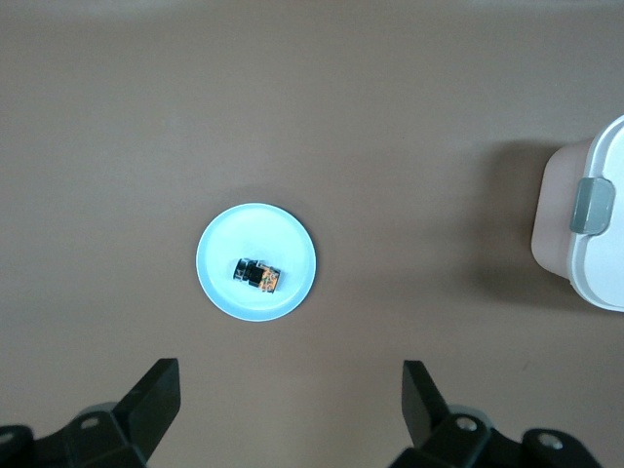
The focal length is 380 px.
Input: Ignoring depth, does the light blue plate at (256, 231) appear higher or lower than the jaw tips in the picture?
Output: The light blue plate at (256, 231) is higher in the picture.
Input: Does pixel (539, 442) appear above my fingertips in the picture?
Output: No.
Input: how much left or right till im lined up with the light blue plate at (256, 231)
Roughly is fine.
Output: Maybe 8 cm to the left.
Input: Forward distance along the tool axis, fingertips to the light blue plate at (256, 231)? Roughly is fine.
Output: I'd say 43 cm.
